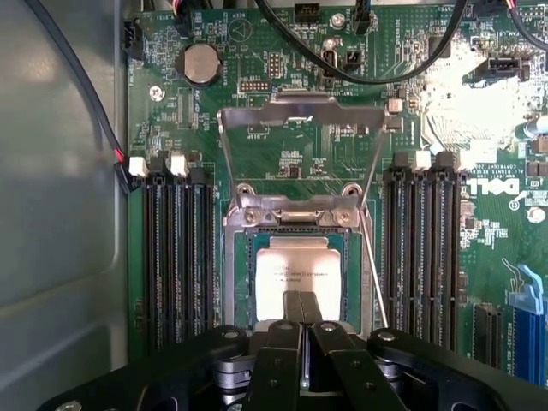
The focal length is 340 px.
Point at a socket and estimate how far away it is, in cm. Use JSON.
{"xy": [295, 221], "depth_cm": 17.0}
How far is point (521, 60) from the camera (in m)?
0.16
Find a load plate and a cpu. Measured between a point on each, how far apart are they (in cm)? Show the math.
Load plate: at (300, 111), depth ~ 11.8 cm
Cpu: at (298, 261), depth ~ 16.8 cm
Difference across the image ~ 6.0 cm
Depth difference = 16.8 - 11.8 = 5.0 cm
Distance = sqrt(difference across the image**2 + depth difference**2) = sqrt(6.0**2 + 5.0**2) = 7.8 cm
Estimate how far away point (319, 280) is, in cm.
16.8
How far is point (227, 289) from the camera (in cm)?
17.6
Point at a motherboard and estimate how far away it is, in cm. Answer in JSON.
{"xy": [197, 128], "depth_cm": 17.7}
